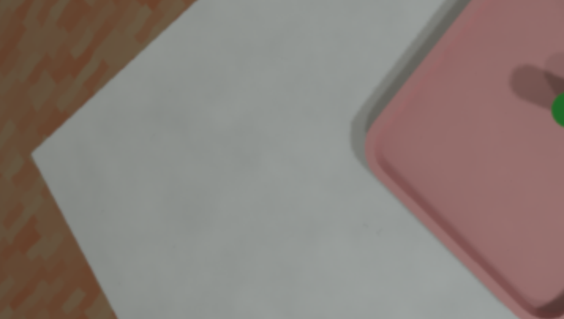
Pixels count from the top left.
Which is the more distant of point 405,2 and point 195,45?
point 195,45
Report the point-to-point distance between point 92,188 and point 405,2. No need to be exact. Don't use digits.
twenty-seven centimetres
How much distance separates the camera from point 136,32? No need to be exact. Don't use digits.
fifty-three centimetres
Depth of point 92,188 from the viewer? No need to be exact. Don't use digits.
fifty-seven centimetres
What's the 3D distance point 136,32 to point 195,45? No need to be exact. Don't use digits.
five centimetres
